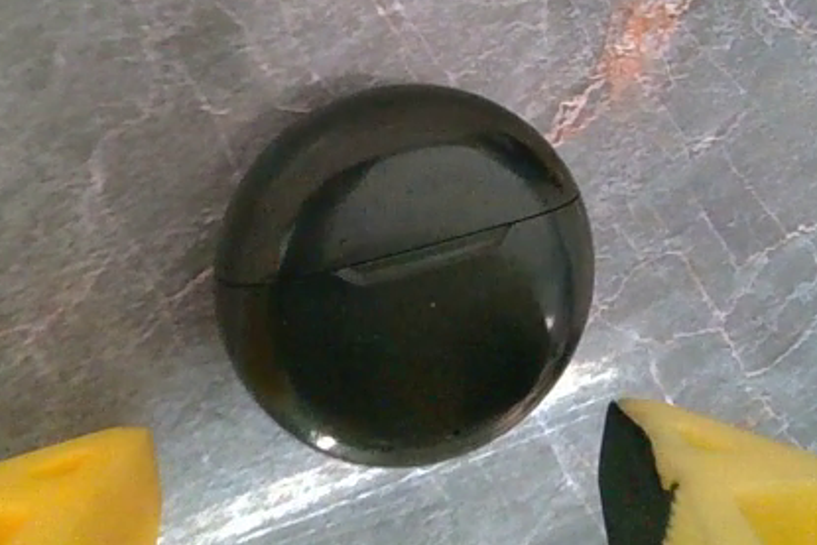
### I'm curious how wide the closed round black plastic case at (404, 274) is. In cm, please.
Around 4.7 centimeters across.

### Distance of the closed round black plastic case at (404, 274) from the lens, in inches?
Its depth is about 3.4 inches.

